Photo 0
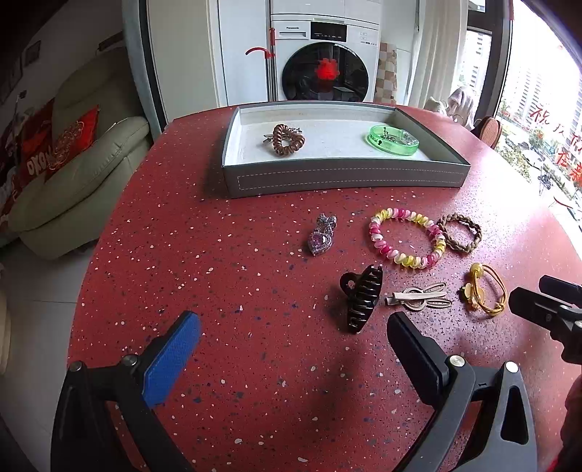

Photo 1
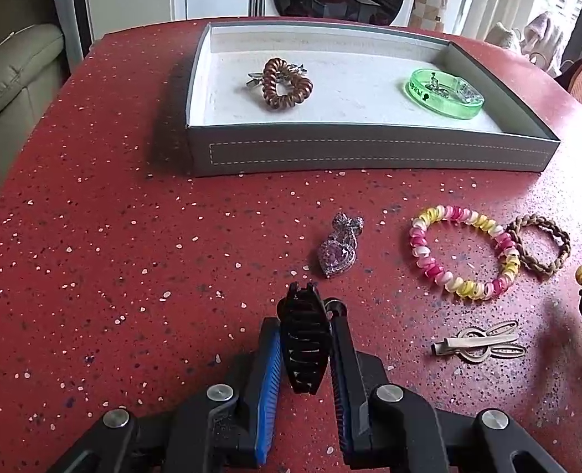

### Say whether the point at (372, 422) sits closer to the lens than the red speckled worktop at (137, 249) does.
Yes

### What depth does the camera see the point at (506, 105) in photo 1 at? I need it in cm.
27.3 cm

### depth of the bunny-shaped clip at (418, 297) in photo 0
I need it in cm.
13.7 cm

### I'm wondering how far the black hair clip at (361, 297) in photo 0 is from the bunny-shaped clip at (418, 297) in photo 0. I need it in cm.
5.0 cm

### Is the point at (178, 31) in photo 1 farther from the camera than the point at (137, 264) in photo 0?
Yes

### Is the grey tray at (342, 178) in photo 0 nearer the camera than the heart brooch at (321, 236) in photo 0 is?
No

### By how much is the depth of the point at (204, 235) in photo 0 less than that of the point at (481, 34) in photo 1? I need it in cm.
80.5 cm

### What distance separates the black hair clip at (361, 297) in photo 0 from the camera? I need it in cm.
12.4 cm

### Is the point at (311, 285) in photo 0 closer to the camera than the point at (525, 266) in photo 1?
Yes

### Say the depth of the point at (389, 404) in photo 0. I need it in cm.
9.8 cm

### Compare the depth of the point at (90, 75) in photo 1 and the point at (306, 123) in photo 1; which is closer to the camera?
The point at (306, 123) in photo 1

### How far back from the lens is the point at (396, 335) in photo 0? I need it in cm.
9.5 cm

